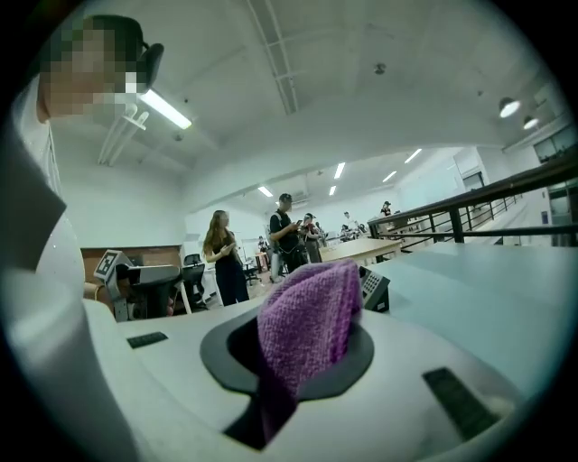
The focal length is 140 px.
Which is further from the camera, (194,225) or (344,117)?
(194,225)

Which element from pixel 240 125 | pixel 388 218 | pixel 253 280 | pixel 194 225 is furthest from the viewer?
pixel 253 280

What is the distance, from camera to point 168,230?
7.660ft

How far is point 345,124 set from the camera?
6.968 ft

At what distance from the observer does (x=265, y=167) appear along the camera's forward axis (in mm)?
2385

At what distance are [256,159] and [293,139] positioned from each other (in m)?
0.816

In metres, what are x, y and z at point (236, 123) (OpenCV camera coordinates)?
(-1.074, -2.083, 2.214)

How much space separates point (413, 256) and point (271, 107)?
301.9 centimetres

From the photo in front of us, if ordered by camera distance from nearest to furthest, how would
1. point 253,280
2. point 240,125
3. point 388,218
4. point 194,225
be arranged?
point 388,218
point 240,125
point 194,225
point 253,280

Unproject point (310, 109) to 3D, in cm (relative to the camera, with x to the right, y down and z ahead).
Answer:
(40.5, -237.2, 221.1)

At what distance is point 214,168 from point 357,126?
3.036 metres

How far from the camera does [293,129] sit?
230.0 cm

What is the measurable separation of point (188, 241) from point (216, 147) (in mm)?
2208

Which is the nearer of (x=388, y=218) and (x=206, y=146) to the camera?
(x=388, y=218)

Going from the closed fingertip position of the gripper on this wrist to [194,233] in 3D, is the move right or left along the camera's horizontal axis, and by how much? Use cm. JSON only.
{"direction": "left", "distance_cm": 217.9}

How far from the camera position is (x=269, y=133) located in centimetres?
238.1

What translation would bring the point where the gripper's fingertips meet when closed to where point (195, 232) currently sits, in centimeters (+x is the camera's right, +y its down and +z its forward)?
(-218.4, 6.1, 267.6)

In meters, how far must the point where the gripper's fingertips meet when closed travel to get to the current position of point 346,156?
2.639

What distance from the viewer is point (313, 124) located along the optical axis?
222.6 centimetres

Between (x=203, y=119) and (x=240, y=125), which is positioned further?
(x=240, y=125)

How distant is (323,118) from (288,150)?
976 millimetres

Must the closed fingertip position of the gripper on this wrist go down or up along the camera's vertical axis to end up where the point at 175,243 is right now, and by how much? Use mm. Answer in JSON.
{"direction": "down", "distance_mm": 292}

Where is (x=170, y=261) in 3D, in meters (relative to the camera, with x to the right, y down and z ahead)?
(-2.569, 0.726, 2.315)

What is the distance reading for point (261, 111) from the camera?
6.883ft

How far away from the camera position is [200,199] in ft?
8.664

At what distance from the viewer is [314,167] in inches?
90.61

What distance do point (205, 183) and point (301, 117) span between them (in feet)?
7.991
